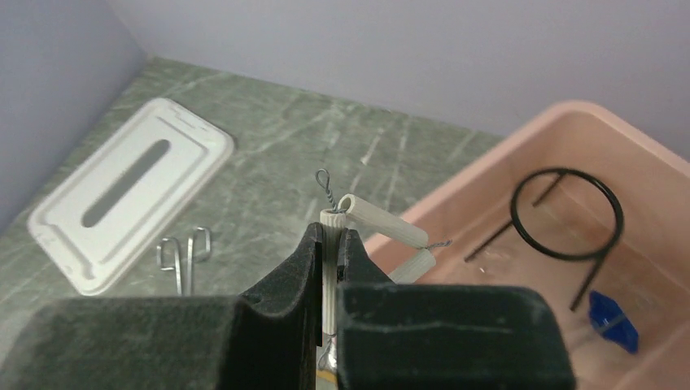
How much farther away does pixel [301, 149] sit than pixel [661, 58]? 8.4 inches
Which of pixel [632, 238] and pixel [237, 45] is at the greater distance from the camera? pixel [237, 45]
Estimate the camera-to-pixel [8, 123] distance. 21.4 inches
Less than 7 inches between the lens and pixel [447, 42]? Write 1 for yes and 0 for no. 0
